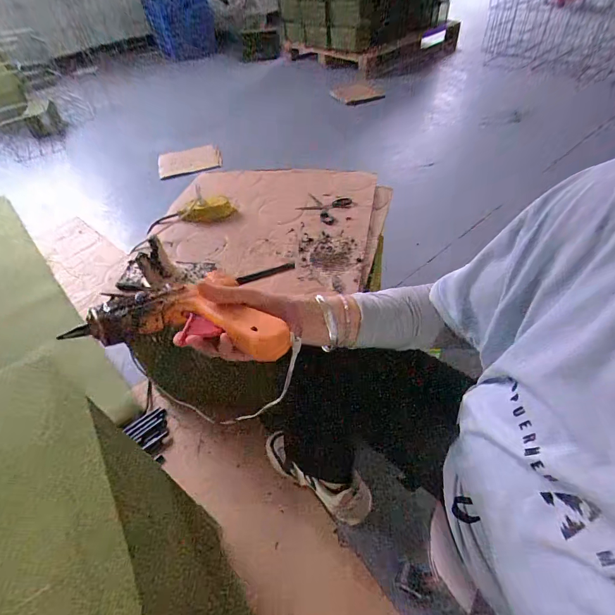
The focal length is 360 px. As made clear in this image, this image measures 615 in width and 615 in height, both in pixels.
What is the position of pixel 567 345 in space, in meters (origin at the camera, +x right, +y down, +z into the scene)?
(0.179, 0.026, 0.248)

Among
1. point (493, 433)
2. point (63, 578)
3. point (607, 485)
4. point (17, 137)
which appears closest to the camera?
point (607, 485)

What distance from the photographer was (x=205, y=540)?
2.390 feet

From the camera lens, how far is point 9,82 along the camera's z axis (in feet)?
6.317

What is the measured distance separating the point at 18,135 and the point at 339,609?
2.566m

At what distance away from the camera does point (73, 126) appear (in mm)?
2247

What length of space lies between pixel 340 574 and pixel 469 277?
641mm

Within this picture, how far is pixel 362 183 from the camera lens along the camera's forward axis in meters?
1.018

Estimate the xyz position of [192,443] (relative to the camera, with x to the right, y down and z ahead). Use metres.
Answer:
(-0.278, 0.328, 0.869)

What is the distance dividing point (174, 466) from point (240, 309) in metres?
0.609

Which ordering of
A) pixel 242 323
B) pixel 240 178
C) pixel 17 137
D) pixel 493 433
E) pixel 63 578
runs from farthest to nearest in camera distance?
1. pixel 17 137
2. pixel 240 178
3. pixel 63 578
4. pixel 242 323
5. pixel 493 433

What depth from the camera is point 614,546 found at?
226mm

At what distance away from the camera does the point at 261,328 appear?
35.8 cm

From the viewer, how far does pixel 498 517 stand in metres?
0.305

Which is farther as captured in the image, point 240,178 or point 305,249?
point 240,178

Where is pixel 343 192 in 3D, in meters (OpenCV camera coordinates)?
(0.095, -0.306, 0.955)

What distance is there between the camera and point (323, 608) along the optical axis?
26.41 inches

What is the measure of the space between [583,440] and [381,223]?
26.99 inches

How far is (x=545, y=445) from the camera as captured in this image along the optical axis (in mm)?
266

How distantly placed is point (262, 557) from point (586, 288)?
753 mm

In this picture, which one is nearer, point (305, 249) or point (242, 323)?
point (242, 323)

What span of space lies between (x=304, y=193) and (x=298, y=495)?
28.63 inches

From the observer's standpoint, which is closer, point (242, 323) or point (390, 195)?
point (242, 323)
